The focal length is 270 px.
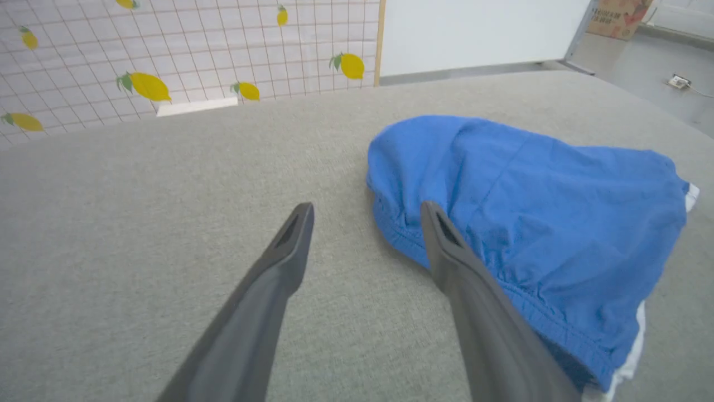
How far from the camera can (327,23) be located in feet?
2.548

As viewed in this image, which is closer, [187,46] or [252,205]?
[252,205]

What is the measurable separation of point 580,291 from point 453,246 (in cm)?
15.0

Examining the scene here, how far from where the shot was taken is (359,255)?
20.9 cm

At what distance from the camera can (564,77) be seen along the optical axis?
0.518 m

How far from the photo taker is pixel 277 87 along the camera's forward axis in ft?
2.802

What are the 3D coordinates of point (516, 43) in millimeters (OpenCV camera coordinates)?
(773, -702, 1273)

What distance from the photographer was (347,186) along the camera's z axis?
258mm

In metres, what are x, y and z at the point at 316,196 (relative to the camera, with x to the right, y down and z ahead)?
(-0.036, 0.005, 0.247)

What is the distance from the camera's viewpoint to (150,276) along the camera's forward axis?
0.191 meters

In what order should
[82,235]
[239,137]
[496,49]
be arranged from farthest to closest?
1. [496,49]
2. [239,137]
3. [82,235]

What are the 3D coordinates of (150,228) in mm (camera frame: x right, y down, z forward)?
(-167, 31, 218)

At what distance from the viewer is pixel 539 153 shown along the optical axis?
0.263m

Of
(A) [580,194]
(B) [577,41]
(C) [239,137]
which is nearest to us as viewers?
(A) [580,194]

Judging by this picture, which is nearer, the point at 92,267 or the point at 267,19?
the point at 92,267

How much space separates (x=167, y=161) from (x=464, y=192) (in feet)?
0.948

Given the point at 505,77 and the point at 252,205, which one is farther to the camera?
the point at 505,77

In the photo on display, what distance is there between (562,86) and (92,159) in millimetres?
700

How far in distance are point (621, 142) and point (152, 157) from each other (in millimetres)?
571

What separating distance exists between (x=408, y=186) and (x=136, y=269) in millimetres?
209

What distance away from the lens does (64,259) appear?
0.197 m

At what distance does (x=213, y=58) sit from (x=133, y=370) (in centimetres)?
79.8

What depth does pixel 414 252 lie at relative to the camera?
0.632 feet
